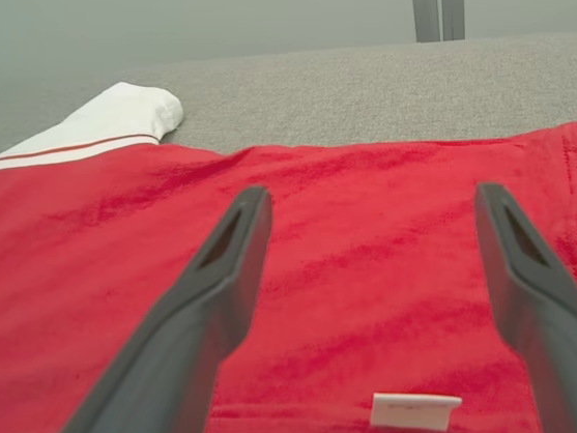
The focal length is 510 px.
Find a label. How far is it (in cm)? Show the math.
Position in the image: (415, 410)
Opposite edges: (372, 407), (450, 414)
Apparent span = sqrt((450 - 372)^2 + (414 - 407)^2) = 78 px
Actual span ≈ 2.6 cm
Depth = focal length * actual span / apparent span = 510 * 2.6 / 78 = 17.0 cm
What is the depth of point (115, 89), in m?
0.429
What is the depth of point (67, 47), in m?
0.906
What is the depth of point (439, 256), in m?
0.241
